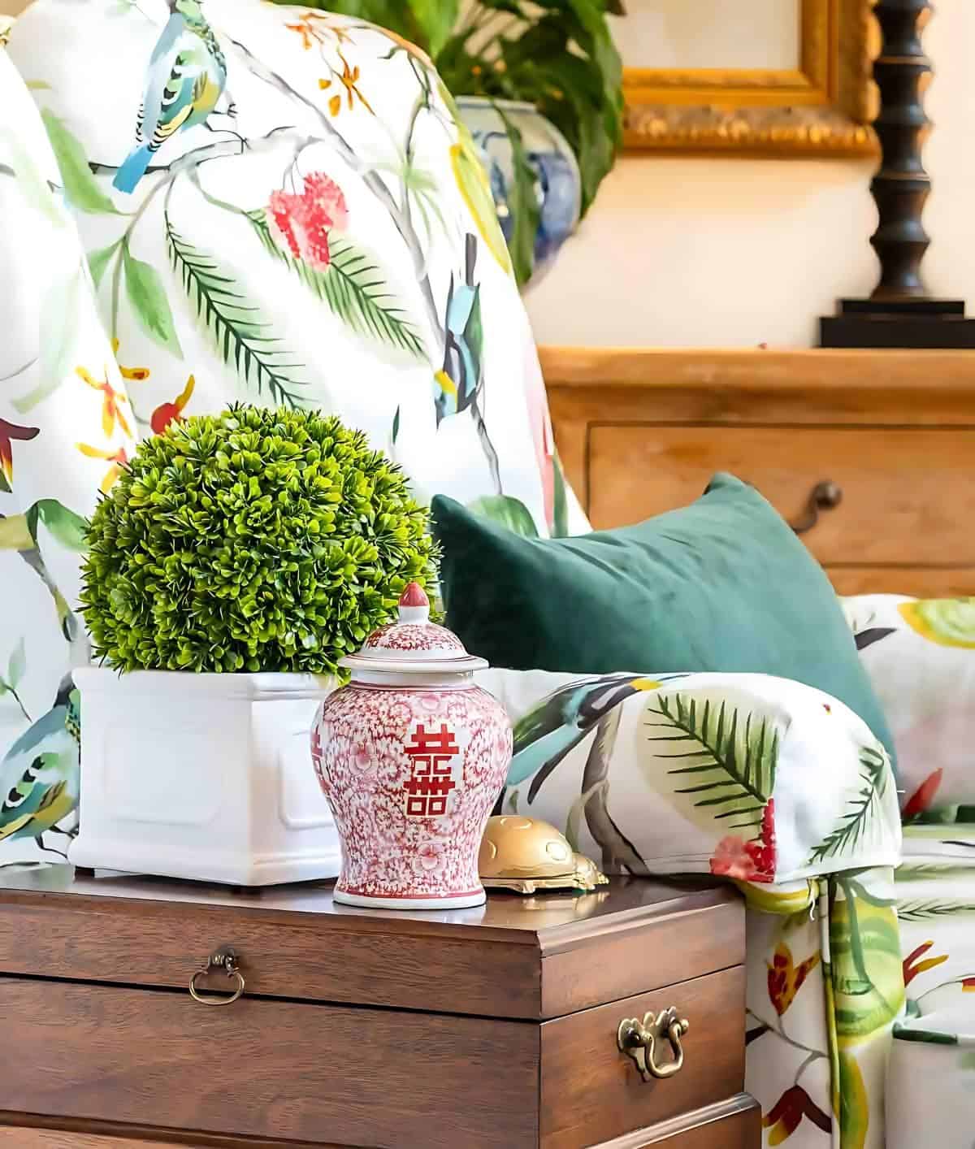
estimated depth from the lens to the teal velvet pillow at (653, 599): 2.3m.
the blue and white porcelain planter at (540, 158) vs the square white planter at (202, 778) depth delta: 1.5m.
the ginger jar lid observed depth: 1.8m.
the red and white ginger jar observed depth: 1.8m.
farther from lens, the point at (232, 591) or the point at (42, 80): The point at (42, 80).
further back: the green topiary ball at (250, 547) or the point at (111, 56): The point at (111, 56).
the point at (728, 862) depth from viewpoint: 1.9m.
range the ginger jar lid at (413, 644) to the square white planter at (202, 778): 0.2m.
